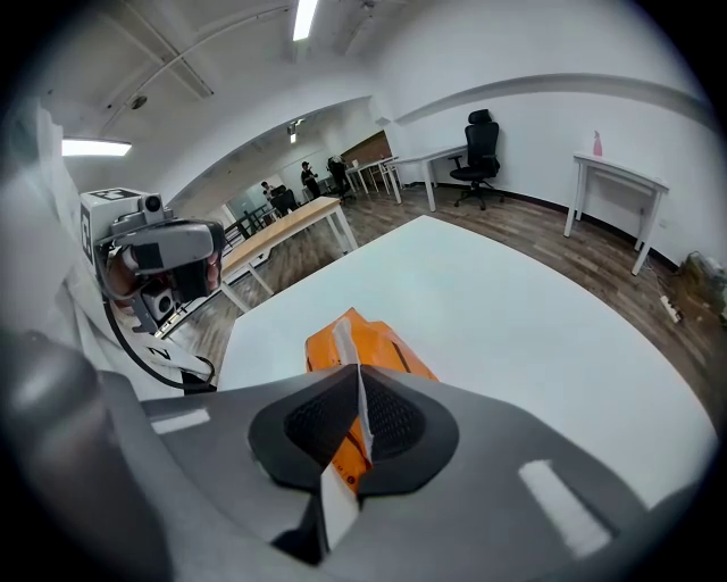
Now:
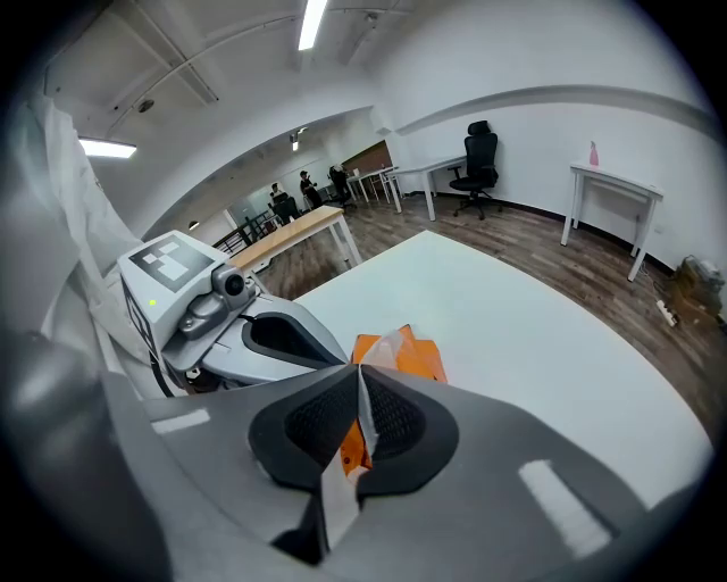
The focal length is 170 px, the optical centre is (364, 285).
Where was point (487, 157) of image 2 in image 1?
[489, 146]
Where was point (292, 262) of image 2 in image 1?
[291, 255]
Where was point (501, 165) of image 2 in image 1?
[503, 155]
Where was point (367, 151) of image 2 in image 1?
[366, 142]
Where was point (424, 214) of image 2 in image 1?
[424, 204]
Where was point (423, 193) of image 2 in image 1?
[423, 184]
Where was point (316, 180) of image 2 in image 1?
[317, 171]
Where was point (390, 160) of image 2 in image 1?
[389, 151]
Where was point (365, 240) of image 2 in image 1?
[364, 231]
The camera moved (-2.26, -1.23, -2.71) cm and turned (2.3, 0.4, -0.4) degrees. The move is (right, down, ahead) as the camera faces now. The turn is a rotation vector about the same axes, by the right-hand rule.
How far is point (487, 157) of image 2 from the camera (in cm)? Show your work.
Same point in image 1: (489, 146)
Lens distortion: too large to triangulate
Depth ≈ 139.1 cm
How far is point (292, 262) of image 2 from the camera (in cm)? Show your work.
Same point in image 1: (291, 255)
Lens distortion: small
Corrected for the turn = (291, 255) rotated by (-2.3, -0.4, 0.4) degrees = (290, 261)
Parallax in x = 290 - 292 = -2 px, too small to triangulate
Depth ≈ 287.2 cm
